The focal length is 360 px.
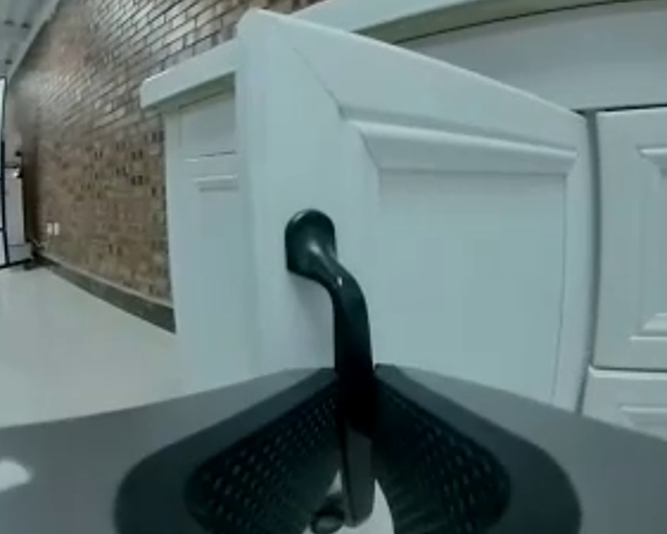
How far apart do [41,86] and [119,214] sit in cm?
224.8

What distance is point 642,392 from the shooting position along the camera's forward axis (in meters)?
0.244

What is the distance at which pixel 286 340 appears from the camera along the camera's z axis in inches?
4.47

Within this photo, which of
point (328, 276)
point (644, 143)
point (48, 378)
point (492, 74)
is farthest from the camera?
point (48, 378)

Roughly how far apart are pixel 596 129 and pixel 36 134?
4.154m

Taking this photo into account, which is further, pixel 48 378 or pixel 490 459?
pixel 48 378

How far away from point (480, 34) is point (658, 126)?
0.545 ft

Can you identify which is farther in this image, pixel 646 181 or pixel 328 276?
pixel 646 181

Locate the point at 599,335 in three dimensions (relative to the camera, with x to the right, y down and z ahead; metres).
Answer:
(0.217, 0.065, 0.258)

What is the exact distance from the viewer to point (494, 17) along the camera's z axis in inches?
9.42

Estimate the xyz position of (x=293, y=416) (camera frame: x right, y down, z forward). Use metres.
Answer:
(-0.010, 0.037, 0.089)

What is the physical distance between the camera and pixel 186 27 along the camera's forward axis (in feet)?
3.989

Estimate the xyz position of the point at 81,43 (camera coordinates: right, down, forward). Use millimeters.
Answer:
(-1803, -1468, 1916)

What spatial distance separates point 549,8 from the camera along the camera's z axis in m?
0.212

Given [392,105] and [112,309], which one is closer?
[392,105]

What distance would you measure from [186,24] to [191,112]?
1.076 metres

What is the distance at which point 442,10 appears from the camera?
245mm

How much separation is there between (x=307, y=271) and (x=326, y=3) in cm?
32.9

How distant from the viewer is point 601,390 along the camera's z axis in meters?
0.264

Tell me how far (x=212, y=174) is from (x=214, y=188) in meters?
0.022

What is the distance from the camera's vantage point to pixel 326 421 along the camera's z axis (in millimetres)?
104

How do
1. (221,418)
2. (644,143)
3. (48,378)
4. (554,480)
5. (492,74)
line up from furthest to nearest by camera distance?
(48,378) → (492,74) → (644,143) → (221,418) → (554,480)

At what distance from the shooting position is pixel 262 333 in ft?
0.364
